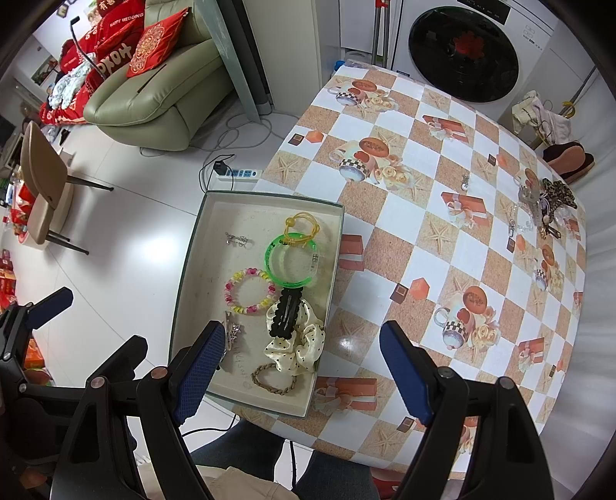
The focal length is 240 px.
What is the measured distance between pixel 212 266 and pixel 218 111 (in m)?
1.217

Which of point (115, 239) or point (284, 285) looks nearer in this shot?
point (284, 285)

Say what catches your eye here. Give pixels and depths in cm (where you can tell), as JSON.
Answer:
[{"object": "table", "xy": [423, 239], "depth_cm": 32.5}, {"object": "dotted cream scrunchie", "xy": [298, 348], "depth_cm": 28.1}, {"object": "beaded bracelet", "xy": [250, 290]}, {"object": "braided band", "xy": [274, 377]}, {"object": "shallow grey box", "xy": [192, 269], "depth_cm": 33.1}, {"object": "black hair clip", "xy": [287, 314], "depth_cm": 29.8}]

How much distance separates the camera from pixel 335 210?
325mm

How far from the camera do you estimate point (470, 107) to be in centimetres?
35.1

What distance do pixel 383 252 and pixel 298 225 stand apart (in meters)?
0.129

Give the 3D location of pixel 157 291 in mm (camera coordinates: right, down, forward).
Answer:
(-677, 136, 962)

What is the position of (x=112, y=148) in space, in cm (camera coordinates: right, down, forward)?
(-144.1, -87.0, 121.5)

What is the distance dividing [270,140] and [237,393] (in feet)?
3.525

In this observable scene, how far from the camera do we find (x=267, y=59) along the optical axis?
2.368ft

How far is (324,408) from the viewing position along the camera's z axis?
0.964ft

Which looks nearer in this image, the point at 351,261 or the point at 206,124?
the point at 351,261

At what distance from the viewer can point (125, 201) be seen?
1085 mm

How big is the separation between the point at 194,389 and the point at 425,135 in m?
0.486

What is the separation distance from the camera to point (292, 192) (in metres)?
0.358

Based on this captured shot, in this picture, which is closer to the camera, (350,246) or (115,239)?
(350,246)

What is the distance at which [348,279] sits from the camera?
32.7cm

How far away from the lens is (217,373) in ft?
1.020
